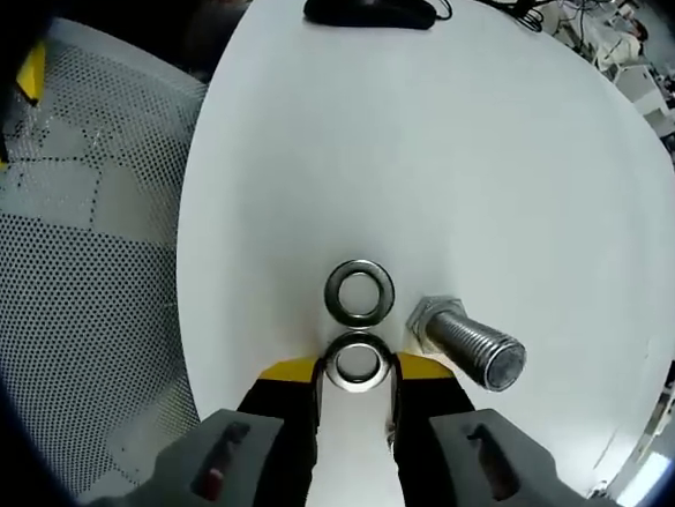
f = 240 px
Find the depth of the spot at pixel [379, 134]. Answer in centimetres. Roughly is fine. 13 cm
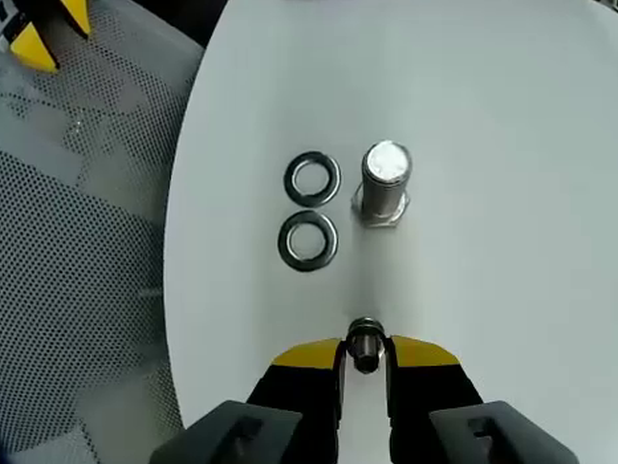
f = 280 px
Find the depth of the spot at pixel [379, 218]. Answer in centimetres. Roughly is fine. 15 cm
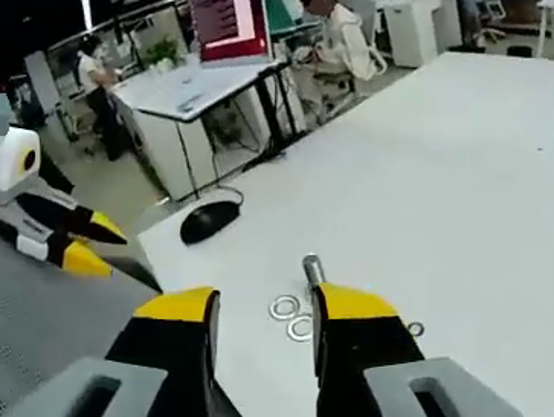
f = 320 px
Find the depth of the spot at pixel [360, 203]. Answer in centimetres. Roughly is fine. 48 cm
